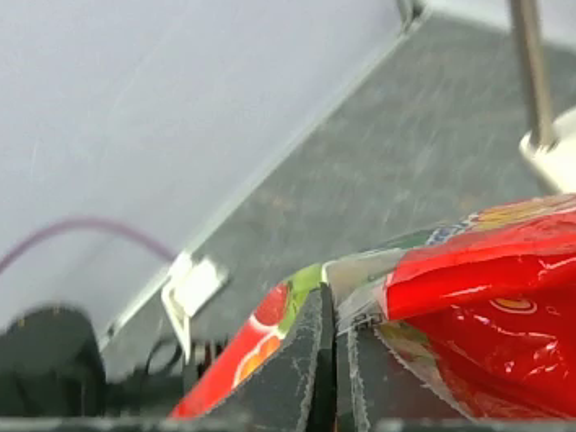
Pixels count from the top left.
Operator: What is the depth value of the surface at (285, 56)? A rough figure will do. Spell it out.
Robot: eighty-eight centimetres
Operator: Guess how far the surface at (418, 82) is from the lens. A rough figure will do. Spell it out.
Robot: eighty-five centimetres
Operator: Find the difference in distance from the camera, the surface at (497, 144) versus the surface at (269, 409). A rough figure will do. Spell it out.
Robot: sixty-five centimetres
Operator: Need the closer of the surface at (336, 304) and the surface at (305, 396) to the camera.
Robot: the surface at (305, 396)
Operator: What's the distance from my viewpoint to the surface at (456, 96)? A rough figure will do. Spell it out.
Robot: eighty-one centimetres
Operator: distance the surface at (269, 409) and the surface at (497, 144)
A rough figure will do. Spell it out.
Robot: seventy centimetres
